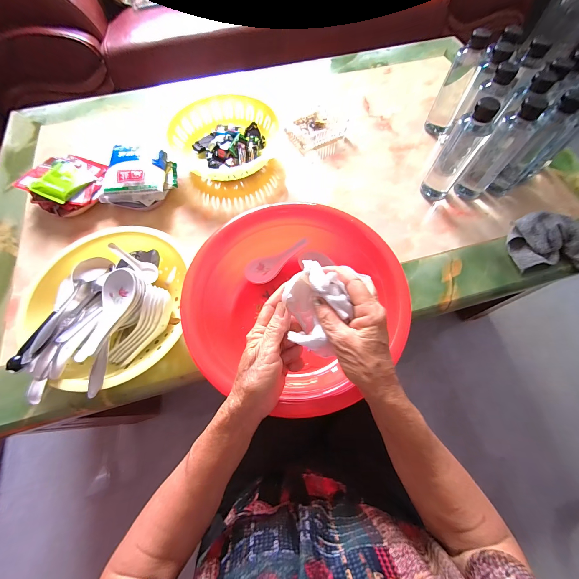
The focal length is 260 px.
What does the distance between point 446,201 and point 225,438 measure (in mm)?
576

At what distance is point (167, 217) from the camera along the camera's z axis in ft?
1.728

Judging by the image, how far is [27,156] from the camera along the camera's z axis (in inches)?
24.27

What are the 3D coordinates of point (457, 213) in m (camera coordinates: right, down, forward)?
(0.339, -0.154, 0.527)

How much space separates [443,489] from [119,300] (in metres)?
0.457

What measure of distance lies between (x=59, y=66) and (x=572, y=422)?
90.19 inches

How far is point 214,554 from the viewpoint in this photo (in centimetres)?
27.3

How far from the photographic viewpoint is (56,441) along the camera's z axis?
798mm

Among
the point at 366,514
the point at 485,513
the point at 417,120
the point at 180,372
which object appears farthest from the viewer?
the point at 417,120

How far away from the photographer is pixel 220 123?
614mm

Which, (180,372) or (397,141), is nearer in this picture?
(180,372)

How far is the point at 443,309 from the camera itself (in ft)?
1.461

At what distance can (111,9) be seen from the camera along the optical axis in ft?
3.491

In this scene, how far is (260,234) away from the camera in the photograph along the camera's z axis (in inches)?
17.02

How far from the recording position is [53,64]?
912mm

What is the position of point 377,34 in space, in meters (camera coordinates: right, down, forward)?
(0.378, -1.098, 1.121)

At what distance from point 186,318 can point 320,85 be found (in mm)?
724

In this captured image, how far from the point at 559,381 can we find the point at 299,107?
127.1 centimetres

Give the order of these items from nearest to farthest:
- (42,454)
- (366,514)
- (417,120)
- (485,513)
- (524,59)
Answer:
(485,513) < (366,514) < (524,59) < (417,120) < (42,454)

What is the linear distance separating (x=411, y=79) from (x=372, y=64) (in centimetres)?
11.8

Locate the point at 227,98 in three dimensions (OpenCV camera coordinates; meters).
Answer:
(-0.136, -0.423, 0.578)

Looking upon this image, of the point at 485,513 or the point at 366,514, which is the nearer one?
the point at 485,513
